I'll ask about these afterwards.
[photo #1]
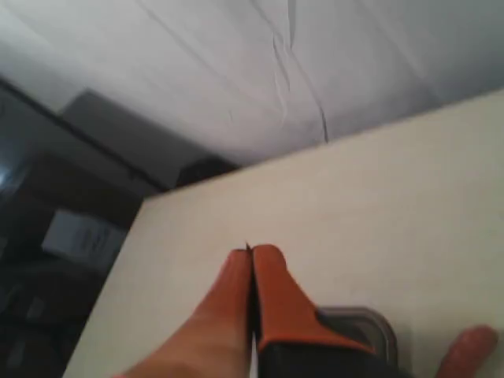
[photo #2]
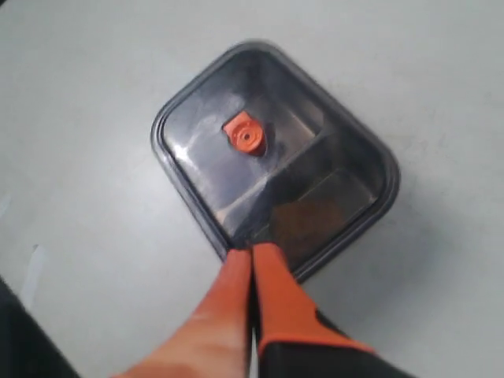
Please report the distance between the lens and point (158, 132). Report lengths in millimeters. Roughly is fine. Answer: 380
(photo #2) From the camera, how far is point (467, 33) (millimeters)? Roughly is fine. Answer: 398
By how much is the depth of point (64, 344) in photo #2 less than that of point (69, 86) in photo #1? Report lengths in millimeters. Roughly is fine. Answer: 597
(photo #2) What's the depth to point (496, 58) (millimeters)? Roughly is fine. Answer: 377
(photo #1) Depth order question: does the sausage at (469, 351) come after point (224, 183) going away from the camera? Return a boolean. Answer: False
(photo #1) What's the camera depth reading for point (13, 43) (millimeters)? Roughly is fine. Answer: 909
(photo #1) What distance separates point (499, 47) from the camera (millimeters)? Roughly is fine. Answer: 546
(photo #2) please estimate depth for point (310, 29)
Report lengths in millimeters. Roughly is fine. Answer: 467
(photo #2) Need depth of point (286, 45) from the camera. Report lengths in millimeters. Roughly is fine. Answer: 470
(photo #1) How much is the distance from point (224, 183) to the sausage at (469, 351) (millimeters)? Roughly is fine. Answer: 602
